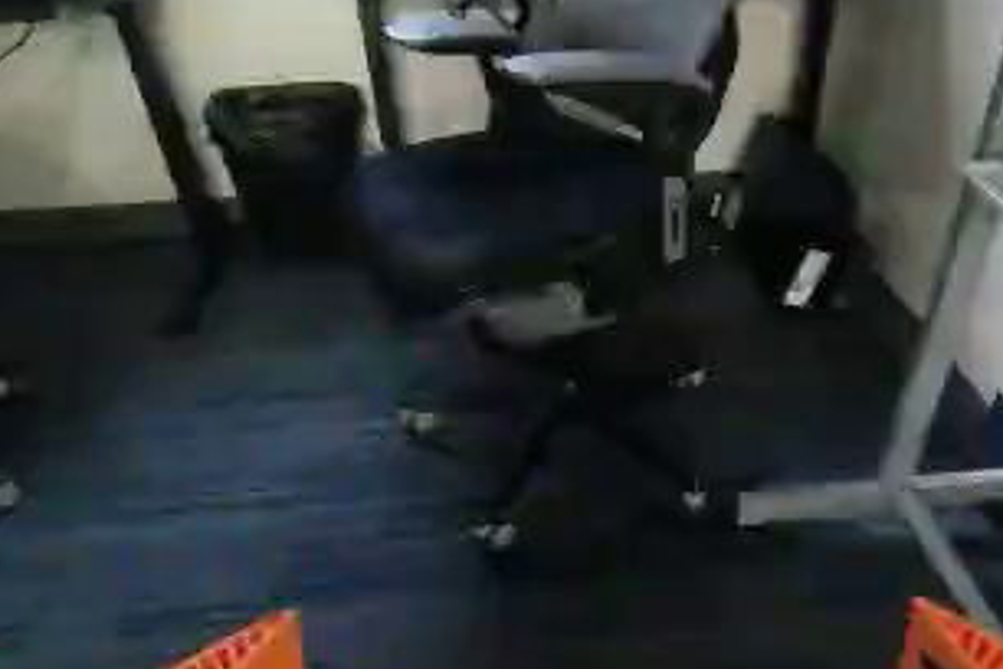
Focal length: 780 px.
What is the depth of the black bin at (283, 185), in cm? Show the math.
Actual span ≈ 43.5 cm
Edge pixels: (283, 83), (283, 254)
Span in the image = 254 − 83 = 171 px
Depth = focal length × actual span / span in the image = 780 × 43.5 / 171 = 198.4 cm
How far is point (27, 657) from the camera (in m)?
1.177
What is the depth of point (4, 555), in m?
1.333
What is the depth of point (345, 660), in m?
1.177
